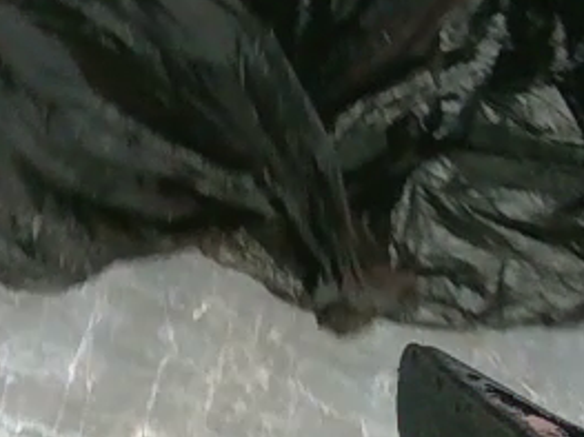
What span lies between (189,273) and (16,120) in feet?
0.244

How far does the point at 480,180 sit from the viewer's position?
0.769 feet

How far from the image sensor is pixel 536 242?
243mm

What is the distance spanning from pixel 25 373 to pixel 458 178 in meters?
0.115

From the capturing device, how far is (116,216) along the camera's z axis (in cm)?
19.1

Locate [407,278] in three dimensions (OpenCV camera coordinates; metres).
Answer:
(0.027, 0.015, 0.241)

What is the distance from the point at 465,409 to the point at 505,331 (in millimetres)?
141

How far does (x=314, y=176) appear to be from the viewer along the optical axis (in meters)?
0.177

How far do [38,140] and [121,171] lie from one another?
0.017 metres

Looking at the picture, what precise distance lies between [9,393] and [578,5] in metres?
0.161

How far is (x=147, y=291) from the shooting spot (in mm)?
237

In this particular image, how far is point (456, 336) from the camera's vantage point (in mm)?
258

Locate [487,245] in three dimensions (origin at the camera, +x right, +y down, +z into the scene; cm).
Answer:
(4.5, 0.7, 24.1)

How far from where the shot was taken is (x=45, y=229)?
0.623 ft

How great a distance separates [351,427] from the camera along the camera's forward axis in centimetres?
25.5

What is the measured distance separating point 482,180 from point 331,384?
64 millimetres

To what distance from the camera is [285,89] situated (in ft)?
0.545

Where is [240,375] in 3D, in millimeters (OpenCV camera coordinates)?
(-14, 40, 246)
